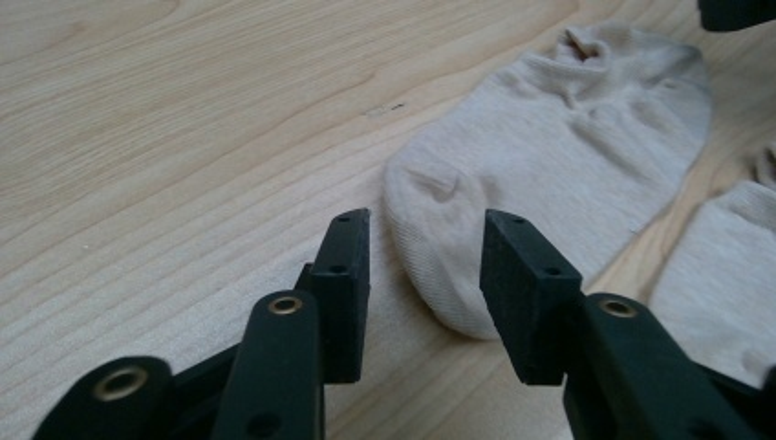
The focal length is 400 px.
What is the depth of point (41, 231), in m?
0.122
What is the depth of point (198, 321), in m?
0.111
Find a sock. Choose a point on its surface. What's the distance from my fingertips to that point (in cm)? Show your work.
Where the fingertips would meet: at (422, 246), depth ≈ 11.4 cm
Sock: at (566, 145), depth ≈ 15.7 cm
Forward = object depth - fingertip depth = 15.7 - 11.4 = 4.3 cm
Right of the fingertips ≈ 6.1 cm
Down from the fingertips ≈ -3.7 cm
Straight-line distance = √(forward² + right² + down²) = √(4.3² + 6.1² + (-3.7)²) = 8.3 cm
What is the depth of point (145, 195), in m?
0.132
